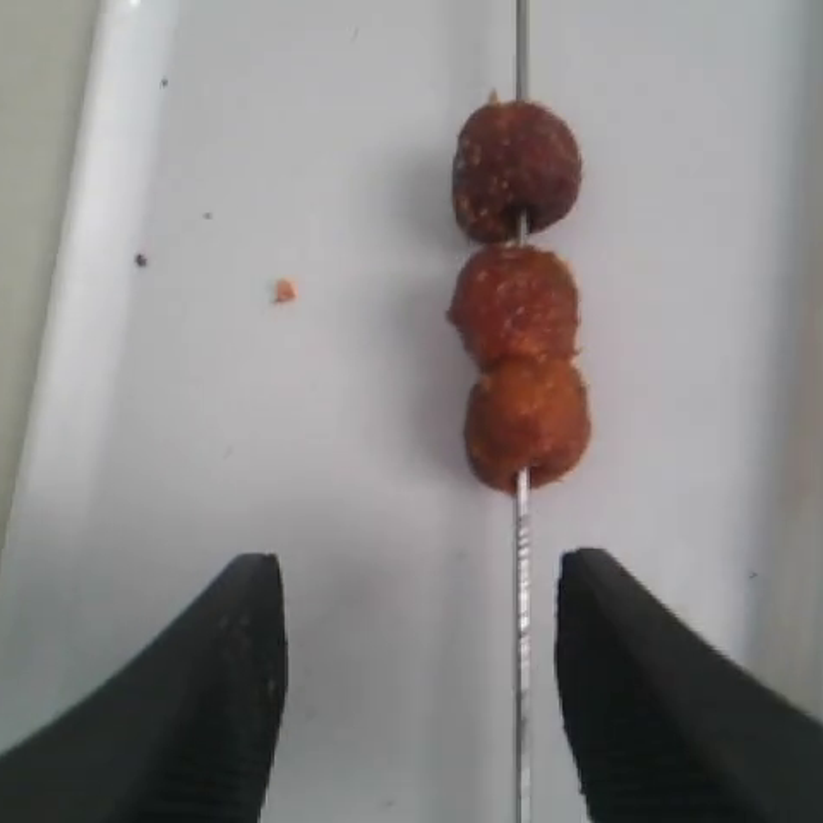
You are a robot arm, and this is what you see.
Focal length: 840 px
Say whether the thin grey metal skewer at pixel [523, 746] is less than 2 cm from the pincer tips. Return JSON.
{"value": false}
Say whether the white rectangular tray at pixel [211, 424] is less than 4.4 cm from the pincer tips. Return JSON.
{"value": false}
